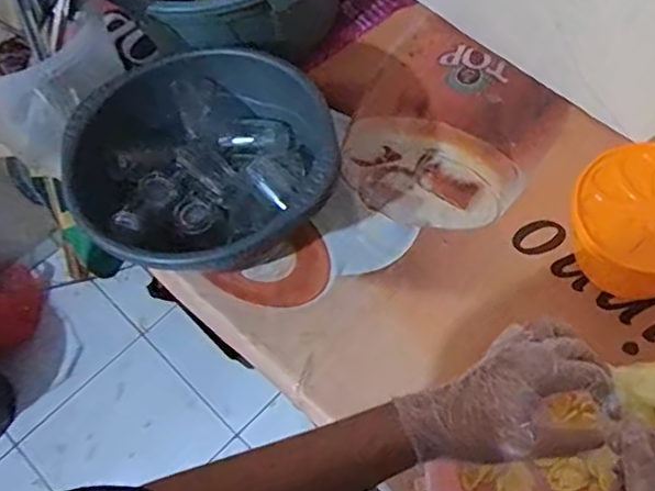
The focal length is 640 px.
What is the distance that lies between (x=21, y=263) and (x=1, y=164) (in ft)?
0.972

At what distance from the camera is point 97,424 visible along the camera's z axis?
1.702 m

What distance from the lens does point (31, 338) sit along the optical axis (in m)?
1.815

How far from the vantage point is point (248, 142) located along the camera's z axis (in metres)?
1.015

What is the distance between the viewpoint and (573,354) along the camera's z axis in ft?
1.568

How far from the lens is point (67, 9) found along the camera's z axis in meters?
0.991

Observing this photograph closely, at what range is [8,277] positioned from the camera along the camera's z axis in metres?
1.845

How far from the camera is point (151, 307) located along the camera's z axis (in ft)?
5.983

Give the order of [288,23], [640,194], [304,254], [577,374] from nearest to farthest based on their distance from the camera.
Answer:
1. [577,374]
2. [640,194]
3. [304,254]
4. [288,23]

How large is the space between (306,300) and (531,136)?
0.437m

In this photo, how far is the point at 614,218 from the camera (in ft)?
2.567

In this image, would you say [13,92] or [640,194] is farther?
[13,92]

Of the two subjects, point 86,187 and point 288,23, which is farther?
point 288,23

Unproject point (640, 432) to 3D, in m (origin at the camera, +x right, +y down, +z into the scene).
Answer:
(0.245, 0.146, 0.460)

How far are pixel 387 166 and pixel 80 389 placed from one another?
1.153 meters

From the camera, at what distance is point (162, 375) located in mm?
1748

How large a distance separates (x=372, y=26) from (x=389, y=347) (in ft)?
1.943

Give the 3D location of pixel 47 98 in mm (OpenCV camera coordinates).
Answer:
(-375, -199, 972)

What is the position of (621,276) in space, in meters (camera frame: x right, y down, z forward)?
(0.414, 0.042, 0.844)

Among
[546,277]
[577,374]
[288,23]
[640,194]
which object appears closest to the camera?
[577,374]

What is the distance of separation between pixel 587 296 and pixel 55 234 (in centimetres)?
152.8

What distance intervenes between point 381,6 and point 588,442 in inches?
35.55

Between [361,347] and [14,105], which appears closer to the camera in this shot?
[361,347]
